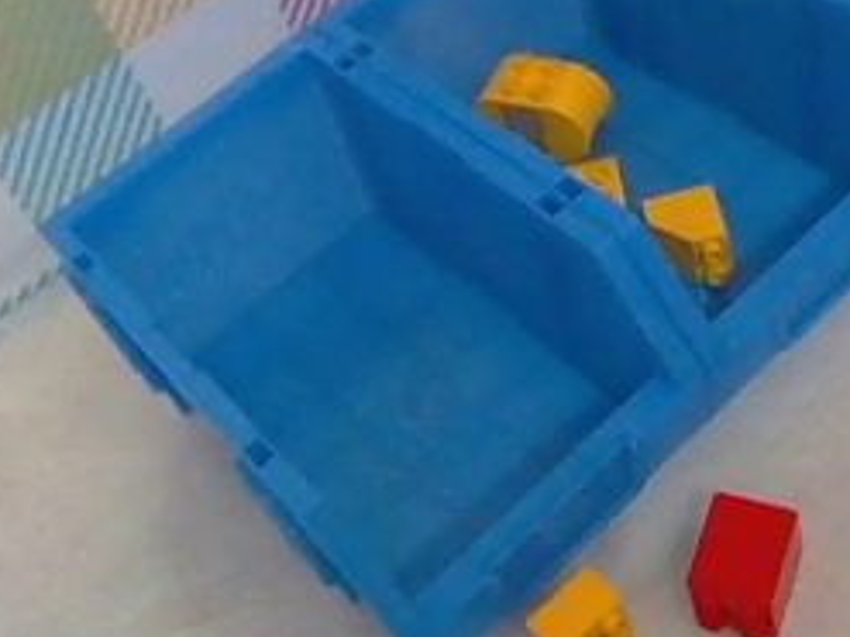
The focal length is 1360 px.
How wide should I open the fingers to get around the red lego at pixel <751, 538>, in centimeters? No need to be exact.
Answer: ~3 centimeters.
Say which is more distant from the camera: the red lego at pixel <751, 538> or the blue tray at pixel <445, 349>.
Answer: The blue tray.
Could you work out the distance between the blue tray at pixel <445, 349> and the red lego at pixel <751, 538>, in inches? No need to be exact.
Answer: ~7 inches.
